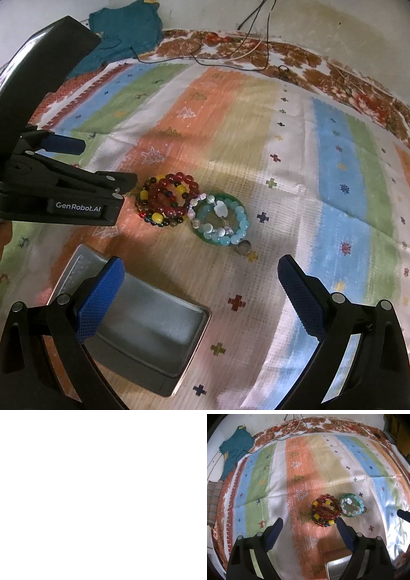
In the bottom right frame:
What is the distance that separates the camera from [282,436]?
0.405m

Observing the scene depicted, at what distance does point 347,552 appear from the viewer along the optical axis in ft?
0.392

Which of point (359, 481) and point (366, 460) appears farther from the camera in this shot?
point (366, 460)

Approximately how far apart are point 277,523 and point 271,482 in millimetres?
204

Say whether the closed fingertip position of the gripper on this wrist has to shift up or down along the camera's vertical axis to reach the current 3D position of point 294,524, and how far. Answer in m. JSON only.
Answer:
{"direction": "down", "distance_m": 0.034}

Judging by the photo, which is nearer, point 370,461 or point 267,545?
point 267,545

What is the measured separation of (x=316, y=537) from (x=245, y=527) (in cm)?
24.6

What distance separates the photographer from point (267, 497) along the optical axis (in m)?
0.225

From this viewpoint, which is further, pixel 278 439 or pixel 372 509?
pixel 278 439

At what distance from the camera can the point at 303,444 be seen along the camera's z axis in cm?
33.0

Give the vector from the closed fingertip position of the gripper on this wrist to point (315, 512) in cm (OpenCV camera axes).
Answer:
(1.4, 0.2, 6.9)

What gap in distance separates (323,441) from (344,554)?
470 millimetres

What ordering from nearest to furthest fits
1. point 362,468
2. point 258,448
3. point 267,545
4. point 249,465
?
point 267,545, point 362,468, point 249,465, point 258,448

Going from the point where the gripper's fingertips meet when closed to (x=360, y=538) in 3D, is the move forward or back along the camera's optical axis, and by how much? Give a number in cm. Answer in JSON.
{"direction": "back", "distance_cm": 6.8}

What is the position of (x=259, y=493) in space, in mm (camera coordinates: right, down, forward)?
(-180, -18, 239)

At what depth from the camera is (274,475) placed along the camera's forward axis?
26.7cm

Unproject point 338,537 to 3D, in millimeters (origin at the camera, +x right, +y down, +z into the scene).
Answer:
(77, 104, 177)

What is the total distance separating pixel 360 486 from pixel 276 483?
0.944 ft

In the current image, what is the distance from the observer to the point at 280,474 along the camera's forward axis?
10.43 inches

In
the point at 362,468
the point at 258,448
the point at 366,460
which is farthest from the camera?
the point at 258,448

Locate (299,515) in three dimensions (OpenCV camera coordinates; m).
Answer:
(-0.028, 0.045, 0.205)

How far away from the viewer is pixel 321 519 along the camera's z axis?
7.50 inches

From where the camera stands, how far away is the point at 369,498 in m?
0.207

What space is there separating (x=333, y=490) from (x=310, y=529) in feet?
0.429

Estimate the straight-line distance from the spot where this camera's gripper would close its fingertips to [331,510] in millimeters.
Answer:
96

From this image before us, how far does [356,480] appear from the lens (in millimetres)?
233

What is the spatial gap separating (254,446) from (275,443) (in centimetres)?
26.4
